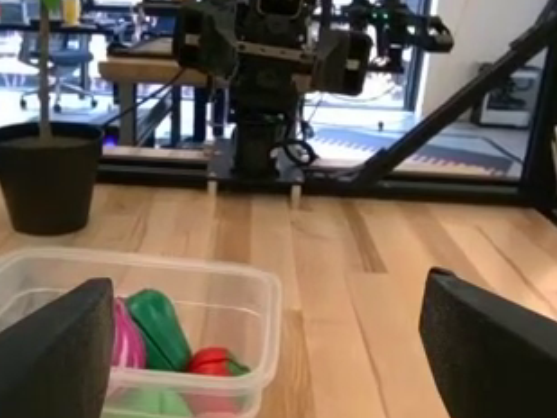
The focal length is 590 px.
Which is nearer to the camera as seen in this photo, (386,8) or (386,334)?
(386,334)

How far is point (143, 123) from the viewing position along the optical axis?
231.7cm

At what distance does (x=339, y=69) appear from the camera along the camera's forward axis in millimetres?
565

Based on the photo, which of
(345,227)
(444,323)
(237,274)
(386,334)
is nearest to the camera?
(444,323)

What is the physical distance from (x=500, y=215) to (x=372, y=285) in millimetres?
288

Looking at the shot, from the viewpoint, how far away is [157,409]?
264 mm

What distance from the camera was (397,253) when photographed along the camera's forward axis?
62.3 cm

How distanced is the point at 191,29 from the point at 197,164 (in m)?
0.27

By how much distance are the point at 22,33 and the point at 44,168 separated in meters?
3.76

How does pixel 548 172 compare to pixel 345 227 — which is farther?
pixel 548 172

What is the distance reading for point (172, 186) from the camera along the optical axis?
2.514 feet

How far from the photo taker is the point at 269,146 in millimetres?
752

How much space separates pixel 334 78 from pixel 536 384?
1.663 ft

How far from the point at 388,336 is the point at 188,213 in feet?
0.98

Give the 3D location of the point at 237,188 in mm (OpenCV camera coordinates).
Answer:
(-56, -27, 764)

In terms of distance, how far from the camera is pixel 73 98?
4.19 meters

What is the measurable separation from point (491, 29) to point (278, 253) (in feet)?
13.19

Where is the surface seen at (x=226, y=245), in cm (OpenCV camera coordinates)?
(-5.6, 3.8, 60.5)

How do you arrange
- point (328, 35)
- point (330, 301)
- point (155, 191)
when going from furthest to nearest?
point (155, 191) > point (328, 35) > point (330, 301)

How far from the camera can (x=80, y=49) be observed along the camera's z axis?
11.885ft

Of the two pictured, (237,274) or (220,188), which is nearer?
(237,274)

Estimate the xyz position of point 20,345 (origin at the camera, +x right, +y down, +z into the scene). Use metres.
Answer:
(-0.034, 0.018, 0.073)

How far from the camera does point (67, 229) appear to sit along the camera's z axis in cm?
59.6
